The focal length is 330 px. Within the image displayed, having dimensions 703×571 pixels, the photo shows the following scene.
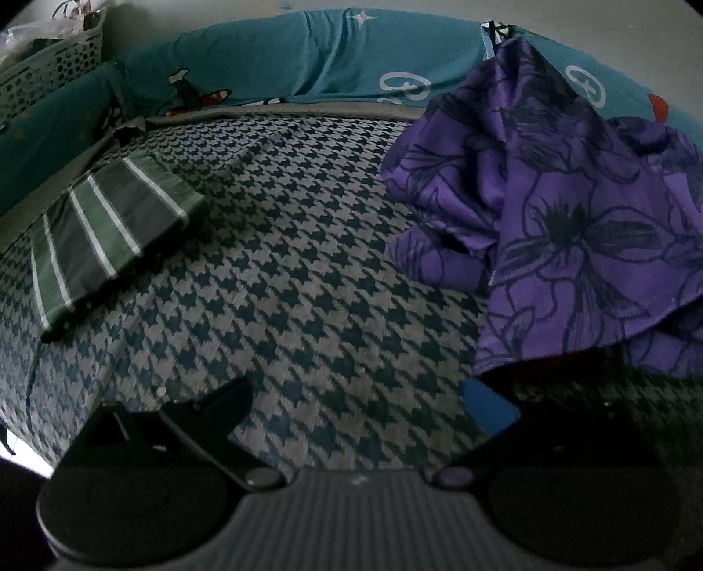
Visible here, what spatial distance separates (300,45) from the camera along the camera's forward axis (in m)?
0.381

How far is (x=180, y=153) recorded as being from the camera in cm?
35.6

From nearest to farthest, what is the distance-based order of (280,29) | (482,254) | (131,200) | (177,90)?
(482,254) → (131,200) → (280,29) → (177,90)

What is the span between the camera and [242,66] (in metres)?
0.408

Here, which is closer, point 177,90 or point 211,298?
point 211,298

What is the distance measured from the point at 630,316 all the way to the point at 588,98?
0.452 metres

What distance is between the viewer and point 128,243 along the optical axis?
214 mm

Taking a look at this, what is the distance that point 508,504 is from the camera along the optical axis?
48 millimetres

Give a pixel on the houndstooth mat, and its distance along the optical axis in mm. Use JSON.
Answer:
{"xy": [308, 272], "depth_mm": 230}

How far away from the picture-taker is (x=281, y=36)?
374 mm

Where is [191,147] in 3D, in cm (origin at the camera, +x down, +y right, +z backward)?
(-20.8, -22.8, -36.5)

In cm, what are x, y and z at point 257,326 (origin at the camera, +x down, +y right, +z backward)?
(1.6, -6.4, -19.8)

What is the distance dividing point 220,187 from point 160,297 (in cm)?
14.9

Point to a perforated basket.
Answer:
(48, 66)

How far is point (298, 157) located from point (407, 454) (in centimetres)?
31.4

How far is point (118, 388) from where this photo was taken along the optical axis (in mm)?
163

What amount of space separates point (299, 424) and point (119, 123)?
2.191ft

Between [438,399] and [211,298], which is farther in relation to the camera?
[211,298]

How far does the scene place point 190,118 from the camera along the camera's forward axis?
42.7 centimetres
